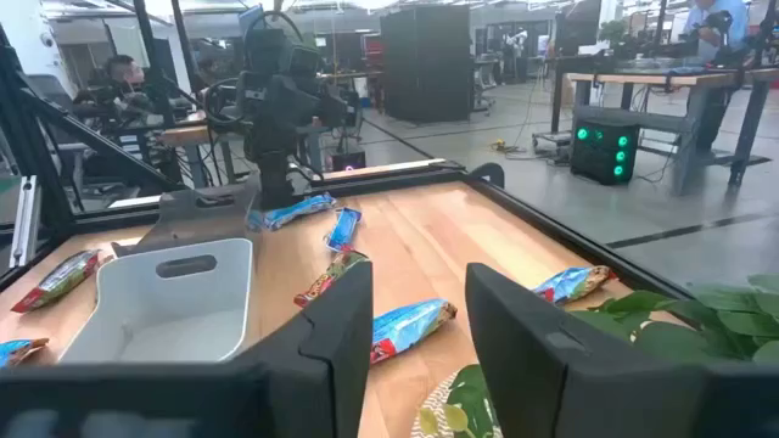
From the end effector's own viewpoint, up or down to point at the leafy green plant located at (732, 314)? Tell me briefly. Down, toward the leafy green plant located at (732, 314).
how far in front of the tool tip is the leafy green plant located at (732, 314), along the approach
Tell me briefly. About 46 mm, forward only.
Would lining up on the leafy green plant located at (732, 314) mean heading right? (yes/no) Yes
